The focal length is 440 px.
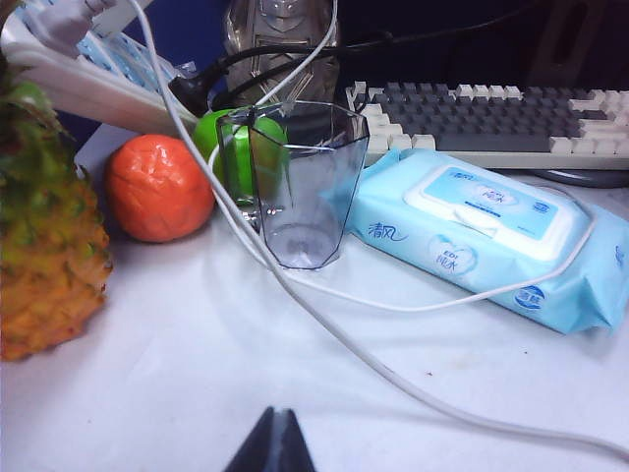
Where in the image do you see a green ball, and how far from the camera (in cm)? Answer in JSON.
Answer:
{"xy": [230, 147], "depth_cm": 32.9}

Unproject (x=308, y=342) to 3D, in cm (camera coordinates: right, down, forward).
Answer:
(-0.9, 6.6, 27.8)

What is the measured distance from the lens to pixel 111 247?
33.6cm

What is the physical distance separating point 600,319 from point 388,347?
130mm

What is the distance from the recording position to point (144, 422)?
0.754 ft

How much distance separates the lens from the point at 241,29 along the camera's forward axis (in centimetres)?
44.0

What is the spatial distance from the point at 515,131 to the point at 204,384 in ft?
1.288

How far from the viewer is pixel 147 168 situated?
11.99 inches

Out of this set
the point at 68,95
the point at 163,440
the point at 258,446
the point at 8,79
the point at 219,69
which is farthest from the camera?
the point at 219,69

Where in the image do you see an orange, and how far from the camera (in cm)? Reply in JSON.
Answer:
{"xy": [159, 187], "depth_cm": 30.5}

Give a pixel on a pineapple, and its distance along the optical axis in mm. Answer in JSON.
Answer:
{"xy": [44, 215], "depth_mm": 212}

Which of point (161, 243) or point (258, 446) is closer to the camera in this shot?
point (258, 446)

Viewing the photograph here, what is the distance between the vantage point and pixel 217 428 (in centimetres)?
23.0

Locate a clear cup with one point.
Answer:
[300, 182]

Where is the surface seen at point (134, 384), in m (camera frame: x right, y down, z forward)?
(-0.104, 0.081, 0.246)

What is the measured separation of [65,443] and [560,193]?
18.09 inches

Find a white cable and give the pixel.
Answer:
[324,324]

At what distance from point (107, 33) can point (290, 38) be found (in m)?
0.171

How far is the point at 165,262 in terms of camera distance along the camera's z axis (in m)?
0.327

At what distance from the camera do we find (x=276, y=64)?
442 mm

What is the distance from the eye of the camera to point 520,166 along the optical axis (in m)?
0.457

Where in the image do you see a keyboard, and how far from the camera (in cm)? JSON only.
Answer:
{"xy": [491, 113], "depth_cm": 48.6}

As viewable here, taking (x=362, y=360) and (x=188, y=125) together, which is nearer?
(x=362, y=360)
